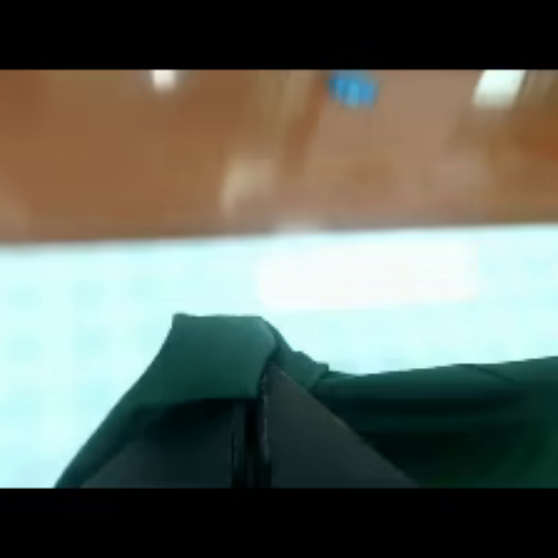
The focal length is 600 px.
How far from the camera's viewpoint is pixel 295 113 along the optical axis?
1036mm

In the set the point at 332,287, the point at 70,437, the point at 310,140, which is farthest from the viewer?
the point at 310,140

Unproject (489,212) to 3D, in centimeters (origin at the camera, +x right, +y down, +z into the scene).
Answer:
(37.3, -12.3, 97.3)

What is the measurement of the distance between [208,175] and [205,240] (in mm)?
130

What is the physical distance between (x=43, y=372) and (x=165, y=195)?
0.319 m

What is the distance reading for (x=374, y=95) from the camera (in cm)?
110.0

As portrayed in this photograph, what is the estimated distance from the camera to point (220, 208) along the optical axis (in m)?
0.868

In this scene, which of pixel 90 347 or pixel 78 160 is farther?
pixel 78 160

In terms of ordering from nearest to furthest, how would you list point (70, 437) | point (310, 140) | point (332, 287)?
1. point (70, 437)
2. point (332, 287)
3. point (310, 140)

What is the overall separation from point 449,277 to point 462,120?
39.5cm

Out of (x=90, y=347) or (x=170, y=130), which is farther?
(x=170, y=130)

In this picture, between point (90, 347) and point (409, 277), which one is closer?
point (90, 347)

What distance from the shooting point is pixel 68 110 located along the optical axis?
3.061ft

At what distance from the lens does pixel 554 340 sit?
838 mm

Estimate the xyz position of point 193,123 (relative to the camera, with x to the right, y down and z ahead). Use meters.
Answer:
(-0.108, -0.268, 0.969)

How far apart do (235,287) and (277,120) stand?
1.210ft

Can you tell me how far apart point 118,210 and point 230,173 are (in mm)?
187

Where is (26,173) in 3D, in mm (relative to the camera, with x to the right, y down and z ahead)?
(-328, -162, 838)

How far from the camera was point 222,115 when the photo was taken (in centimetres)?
99.6

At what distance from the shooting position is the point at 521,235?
0.955m

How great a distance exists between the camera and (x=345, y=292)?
32.22 inches

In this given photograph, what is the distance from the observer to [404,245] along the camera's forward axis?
2.937 ft

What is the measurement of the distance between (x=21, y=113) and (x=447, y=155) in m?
0.702
